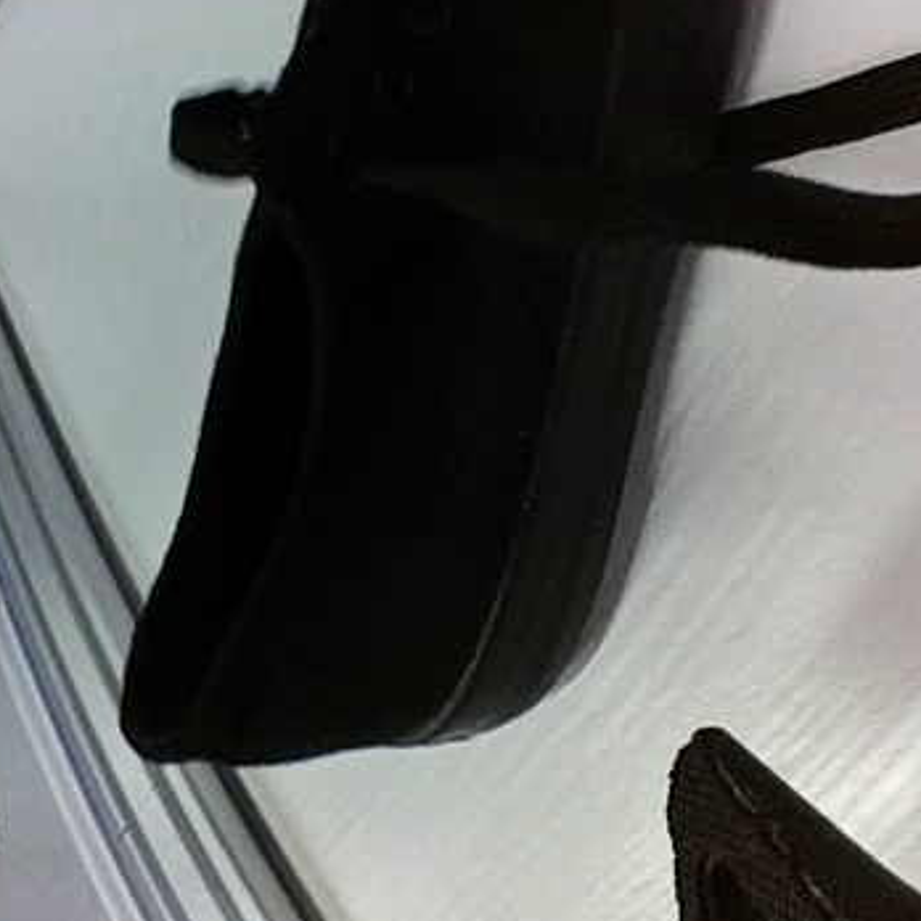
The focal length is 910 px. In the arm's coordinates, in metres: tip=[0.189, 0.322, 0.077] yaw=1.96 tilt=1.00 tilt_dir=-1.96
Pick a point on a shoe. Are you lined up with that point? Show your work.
Shoe: at (488, 152)
Where the gripper would land if lowered vertically: (684, 663)
Gap right in the image ~ -0.007 m
Gap up in the image ~ 0.084 m
Image right, in the arm's axes = (cos(yaw), sin(yaw)) = (cos(1.96), sin(1.96)) = (-0.379, 0.925)
Image up, in the arm's axes = (-sin(yaw), cos(yaw)) = (-0.925, -0.379)
Move = gap right * image right + gap up * image up = -0.007 * (-0.379, 0.925) + 0.084 * (-0.925, -0.379) = (-0.075, -0.038) m
Goal = tip + move = (0.189, 0.322) + (-0.075, -0.038) = (0.114, 0.284) m
Length of the move = sqrt((-0.075)**2 + (-0.038)**2) = 0.084 m
Lined up (within 0.02 m)? 0.084 >= 0.02, so no
